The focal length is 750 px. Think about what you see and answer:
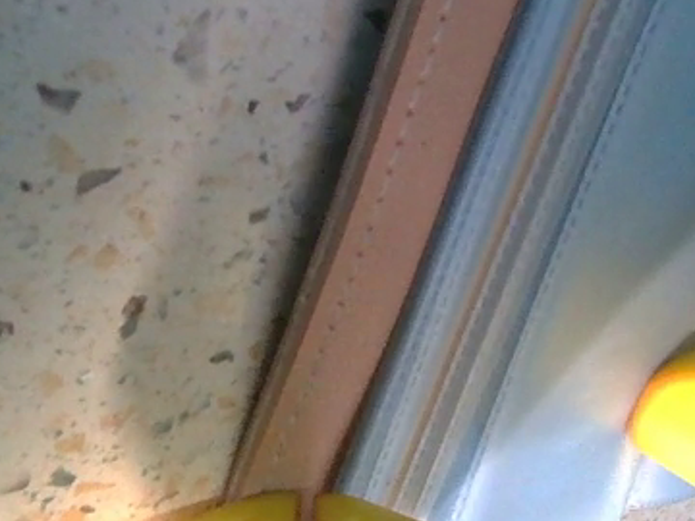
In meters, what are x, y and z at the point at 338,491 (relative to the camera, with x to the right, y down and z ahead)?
(-0.001, 0.028, 0.090)

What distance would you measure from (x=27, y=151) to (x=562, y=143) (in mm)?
54

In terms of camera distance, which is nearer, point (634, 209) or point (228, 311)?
point (228, 311)

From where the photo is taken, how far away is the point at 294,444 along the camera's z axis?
8.4cm

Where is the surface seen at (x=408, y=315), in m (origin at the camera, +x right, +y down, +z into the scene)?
(0.006, 0.006, 0.082)

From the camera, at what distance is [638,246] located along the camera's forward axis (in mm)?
103

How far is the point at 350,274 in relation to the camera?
0.08m

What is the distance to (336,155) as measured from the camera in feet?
0.25

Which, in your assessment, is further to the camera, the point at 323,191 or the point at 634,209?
the point at 634,209

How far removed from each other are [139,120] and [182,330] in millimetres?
22

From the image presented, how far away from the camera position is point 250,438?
0.271 feet

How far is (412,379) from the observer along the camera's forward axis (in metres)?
0.09

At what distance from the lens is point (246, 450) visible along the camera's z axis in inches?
3.28

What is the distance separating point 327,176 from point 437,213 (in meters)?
0.01

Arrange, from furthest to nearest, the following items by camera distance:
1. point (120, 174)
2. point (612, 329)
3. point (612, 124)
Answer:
point (612, 329) → point (612, 124) → point (120, 174)

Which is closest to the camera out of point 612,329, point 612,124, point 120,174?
point 120,174

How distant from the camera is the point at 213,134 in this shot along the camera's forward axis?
65 millimetres

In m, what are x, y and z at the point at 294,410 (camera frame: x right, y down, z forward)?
(-0.006, 0.016, 0.081)

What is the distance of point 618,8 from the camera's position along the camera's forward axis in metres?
0.08

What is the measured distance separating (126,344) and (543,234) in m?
0.05

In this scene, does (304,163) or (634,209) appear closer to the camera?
(304,163)

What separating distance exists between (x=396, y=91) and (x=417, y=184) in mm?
11
